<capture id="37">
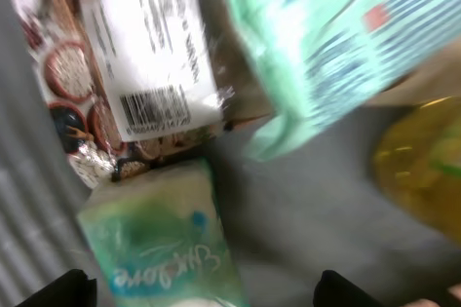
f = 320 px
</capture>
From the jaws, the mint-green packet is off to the left as seen in the photo.
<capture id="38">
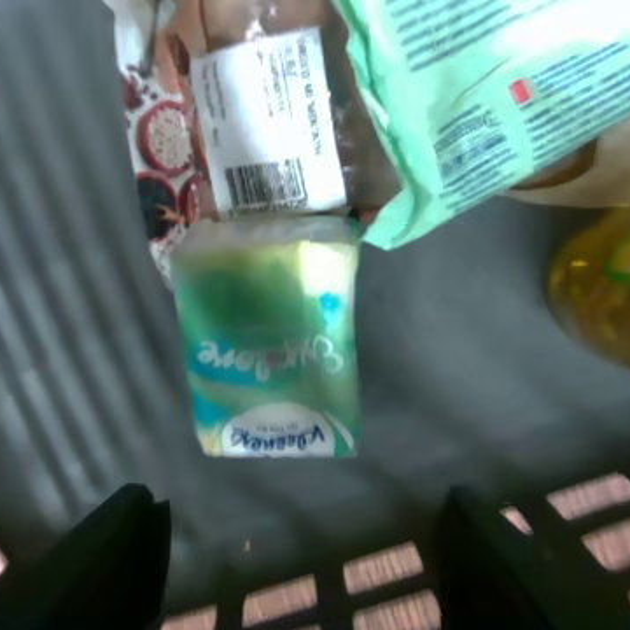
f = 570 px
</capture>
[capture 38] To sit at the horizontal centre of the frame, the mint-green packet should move left.
